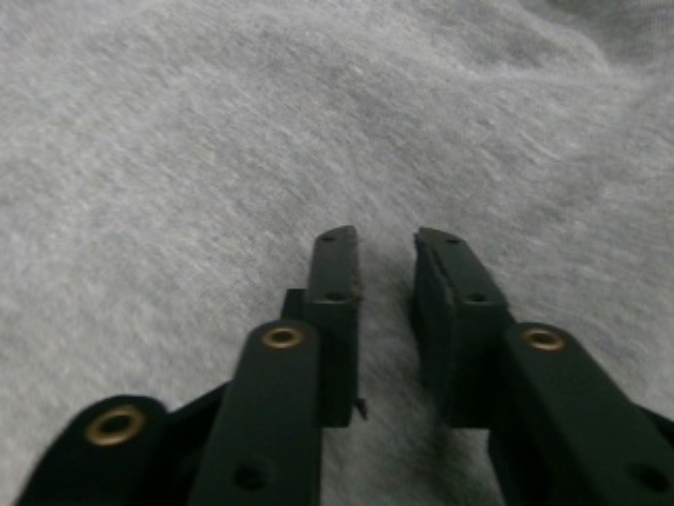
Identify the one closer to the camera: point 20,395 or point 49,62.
Point 20,395, by the look of it.
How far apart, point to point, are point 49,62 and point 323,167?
Roughly 9.4cm.
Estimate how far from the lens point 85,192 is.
Somewhere near 11.5cm.
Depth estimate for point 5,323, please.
Somewhere near 9.9cm.
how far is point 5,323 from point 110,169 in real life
Best guess: 4.3cm.
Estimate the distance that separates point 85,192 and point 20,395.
About 4.9cm, straight-line.
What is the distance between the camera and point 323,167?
Roughly 12.4cm from the viewpoint.
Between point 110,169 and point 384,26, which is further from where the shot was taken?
Point 384,26 is the more distant one.
